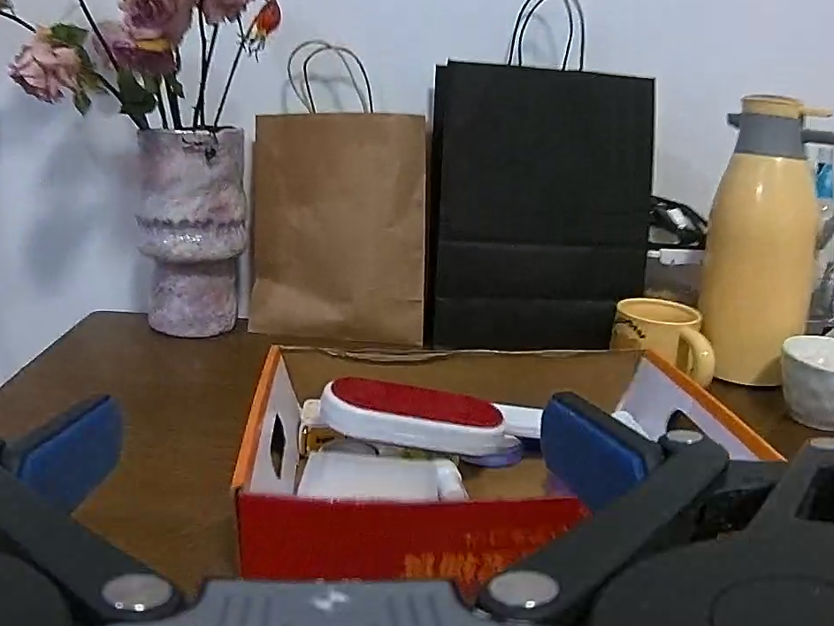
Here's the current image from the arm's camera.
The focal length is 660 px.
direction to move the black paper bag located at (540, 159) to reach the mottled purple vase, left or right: left
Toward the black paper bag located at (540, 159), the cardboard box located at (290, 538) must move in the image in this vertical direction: up.
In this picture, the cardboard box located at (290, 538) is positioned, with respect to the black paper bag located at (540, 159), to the left.
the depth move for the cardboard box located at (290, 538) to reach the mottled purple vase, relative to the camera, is farther
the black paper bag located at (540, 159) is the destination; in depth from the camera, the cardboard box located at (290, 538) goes farther
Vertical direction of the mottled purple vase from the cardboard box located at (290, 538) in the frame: up
